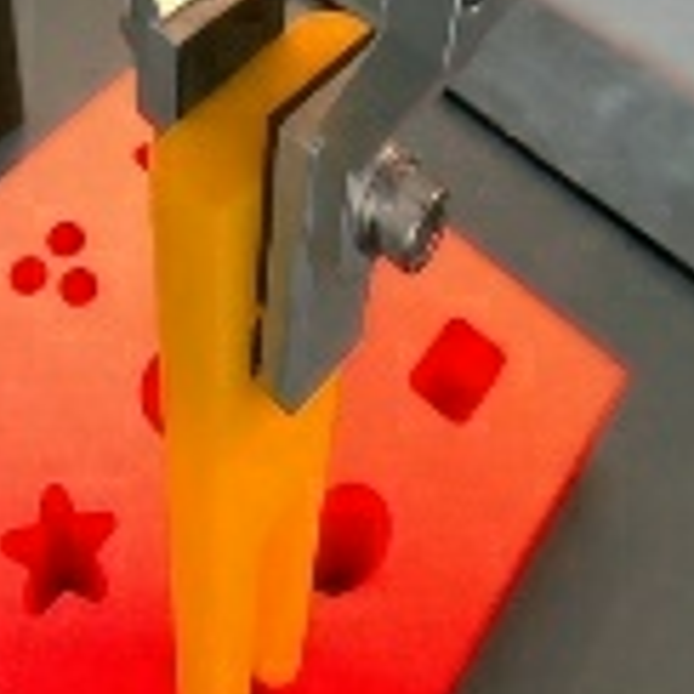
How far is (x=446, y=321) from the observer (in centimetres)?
35.5

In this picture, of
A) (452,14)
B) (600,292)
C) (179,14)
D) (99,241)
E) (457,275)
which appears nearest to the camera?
(452,14)

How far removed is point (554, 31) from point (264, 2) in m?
0.376

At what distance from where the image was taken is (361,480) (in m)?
0.311

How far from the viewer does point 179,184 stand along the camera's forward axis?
0.402 feet

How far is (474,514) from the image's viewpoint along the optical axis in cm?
31.3

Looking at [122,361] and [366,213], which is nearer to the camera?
[366,213]

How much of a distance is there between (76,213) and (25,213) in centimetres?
2.0

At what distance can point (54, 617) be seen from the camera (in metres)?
0.264

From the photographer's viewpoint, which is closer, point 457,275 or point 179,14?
point 179,14

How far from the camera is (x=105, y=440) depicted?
299 mm

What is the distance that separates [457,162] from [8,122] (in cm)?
22.7

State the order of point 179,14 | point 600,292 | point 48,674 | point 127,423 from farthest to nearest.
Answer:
point 600,292, point 127,423, point 48,674, point 179,14

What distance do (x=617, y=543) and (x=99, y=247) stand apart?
0.226 m

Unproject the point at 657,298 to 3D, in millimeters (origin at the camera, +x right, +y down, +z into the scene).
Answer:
(144, -16, 454)

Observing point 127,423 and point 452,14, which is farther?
point 127,423

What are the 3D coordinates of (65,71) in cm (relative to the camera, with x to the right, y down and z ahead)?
(-14.9, -11.0, 46.7)

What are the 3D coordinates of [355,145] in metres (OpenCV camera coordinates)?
(0.001, -0.019, 0.115)

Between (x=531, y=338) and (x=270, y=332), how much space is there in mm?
240

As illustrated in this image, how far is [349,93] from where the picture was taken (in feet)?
0.374

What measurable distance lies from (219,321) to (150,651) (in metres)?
0.157

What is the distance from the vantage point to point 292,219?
0.120 meters

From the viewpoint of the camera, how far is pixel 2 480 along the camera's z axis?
283 millimetres
